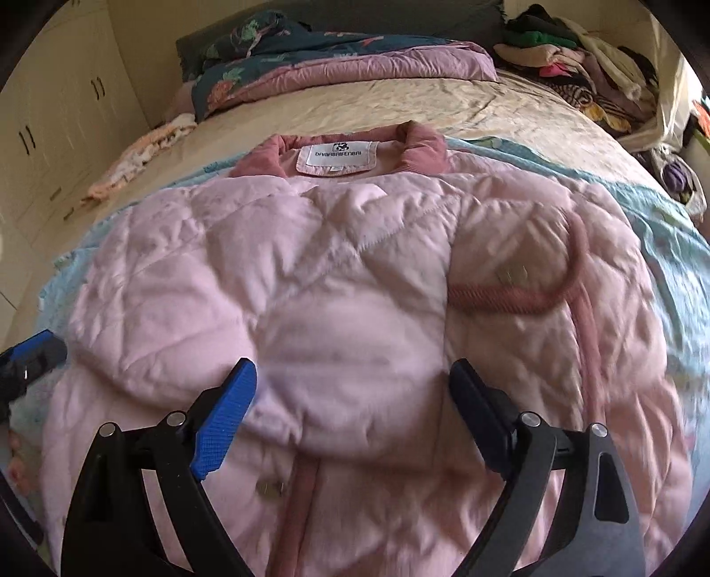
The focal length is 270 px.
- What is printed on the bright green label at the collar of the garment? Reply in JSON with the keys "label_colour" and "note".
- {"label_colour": "white", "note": "The label at the collar is white, not bright green; it has a dark logo and small lettering that is hard to read."}
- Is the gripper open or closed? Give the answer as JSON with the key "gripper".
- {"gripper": "open"}
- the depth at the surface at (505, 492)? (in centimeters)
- about 4 centimetres
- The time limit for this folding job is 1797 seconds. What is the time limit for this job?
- The time limit is 1797 seconds.
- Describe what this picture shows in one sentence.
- A gripper with two black fingers is over a folded pink padded garment on a bed, with bedding and a pile of clothes in the background.
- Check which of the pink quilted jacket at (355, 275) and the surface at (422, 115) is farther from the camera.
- the surface at (422, 115)
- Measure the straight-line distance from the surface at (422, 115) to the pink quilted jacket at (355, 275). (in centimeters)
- about 47 centimetres
